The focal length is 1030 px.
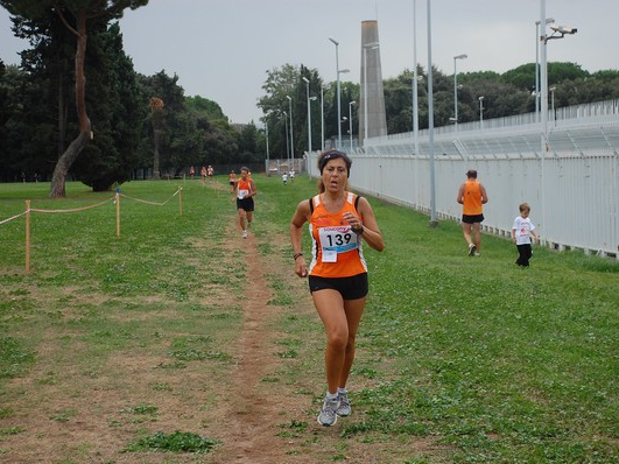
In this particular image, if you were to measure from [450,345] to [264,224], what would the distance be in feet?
73.4

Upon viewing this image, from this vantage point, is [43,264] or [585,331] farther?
[43,264]

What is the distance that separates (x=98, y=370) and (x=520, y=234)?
9.90m

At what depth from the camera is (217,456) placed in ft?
22.4

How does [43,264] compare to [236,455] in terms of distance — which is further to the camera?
[43,264]

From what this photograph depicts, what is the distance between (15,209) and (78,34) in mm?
14968

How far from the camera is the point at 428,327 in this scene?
38.9ft

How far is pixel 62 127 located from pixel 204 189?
15686 mm

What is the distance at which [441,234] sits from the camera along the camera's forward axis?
89.9 ft

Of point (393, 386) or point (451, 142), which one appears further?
point (451, 142)

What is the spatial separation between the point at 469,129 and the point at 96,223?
20473 mm

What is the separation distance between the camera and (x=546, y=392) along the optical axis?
26.9 feet

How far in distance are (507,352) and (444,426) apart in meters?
2.81

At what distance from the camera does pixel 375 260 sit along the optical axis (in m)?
20.1

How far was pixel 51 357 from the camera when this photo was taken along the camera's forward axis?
34.6ft

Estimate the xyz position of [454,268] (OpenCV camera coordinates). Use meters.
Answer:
(2.56, 0.65, 18.14)

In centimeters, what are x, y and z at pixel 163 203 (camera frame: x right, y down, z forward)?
(-655, -128, 4617)

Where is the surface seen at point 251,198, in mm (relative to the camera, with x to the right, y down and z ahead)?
(-1554, -886, 27372)

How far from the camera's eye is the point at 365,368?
9621 millimetres

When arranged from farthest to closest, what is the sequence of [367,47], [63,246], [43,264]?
[367,47], [63,246], [43,264]

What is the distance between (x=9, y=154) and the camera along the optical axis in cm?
5462

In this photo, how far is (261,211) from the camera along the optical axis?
40828mm

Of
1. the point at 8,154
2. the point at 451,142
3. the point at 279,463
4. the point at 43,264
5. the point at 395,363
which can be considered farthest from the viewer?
the point at 8,154
